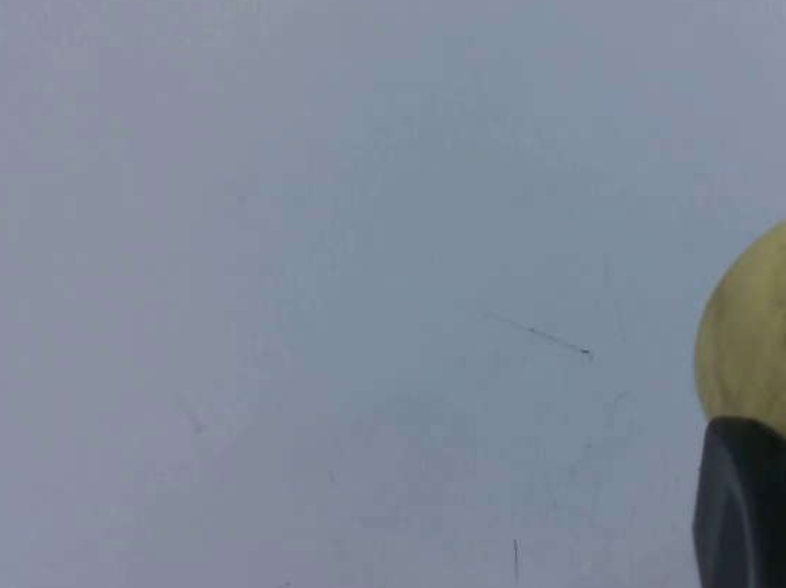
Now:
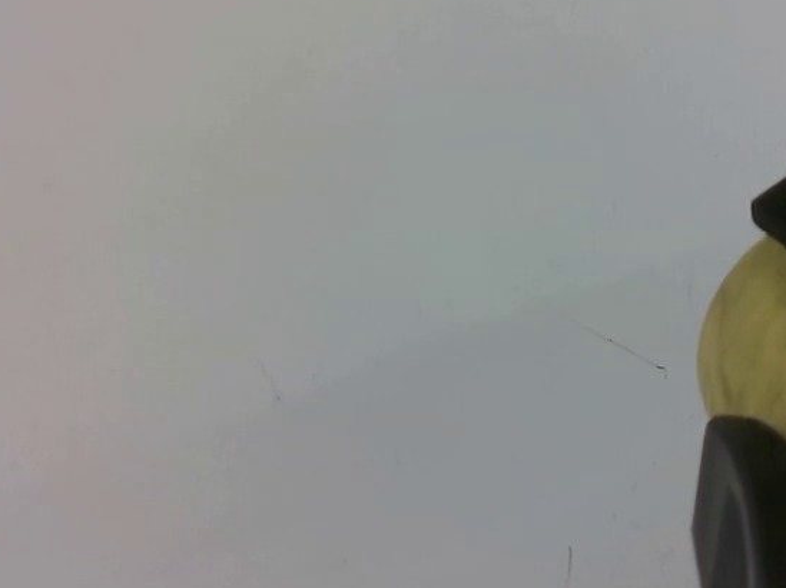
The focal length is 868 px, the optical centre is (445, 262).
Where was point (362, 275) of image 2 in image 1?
[274, 295]
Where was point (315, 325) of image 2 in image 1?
[230, 351]
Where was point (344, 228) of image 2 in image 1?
[249, 249]
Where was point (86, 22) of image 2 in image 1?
out of view
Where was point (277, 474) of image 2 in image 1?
[207, 507]
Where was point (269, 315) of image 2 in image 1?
[181, 346]
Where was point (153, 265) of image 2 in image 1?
[52, 308]
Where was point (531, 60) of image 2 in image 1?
[421, 63]
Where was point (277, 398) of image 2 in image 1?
[198, 430]
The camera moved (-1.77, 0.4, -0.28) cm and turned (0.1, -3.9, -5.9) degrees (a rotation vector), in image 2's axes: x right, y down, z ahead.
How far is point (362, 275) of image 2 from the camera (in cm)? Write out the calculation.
In image 1: (274, 295)
Lens distortion: small
Without the rotation = (274, 295) rotated by (-0.1, 3.9, 5.9) degrees = (332, 282)
Parallax in x = 332 - 362 = -30 px
Pixels from centre = 332 - 445 = -113 px
Depth = (focal length * move right - pixels from centre * move ahead) / parallax = (868 * (-1.77) - (-113) * (-0.28)) / (-30) = (-1536.36 - 31.64) / (-30) = -1568 / (-30) = 52.3 cm
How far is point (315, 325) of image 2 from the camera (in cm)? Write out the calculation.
In image 1: (230, 351)
Lens distortion: small
Without the rotation = (230, 351) rotated by (-0.1, 3.9, 5.9) degrees = (284, 332)
Parallax in x = 284 - 315 = -31 px
Pixels from centre = 284 - 445 = -161 px
Depth = (focal length * move right - pixels from centre * move ahead) / parallax = (868 * (-1.77) - (-161) * (-0.28)) / (-31) = (-1536.36 - 45.08) / (-31) = -1581.44 / (-31) = 51.0 cm
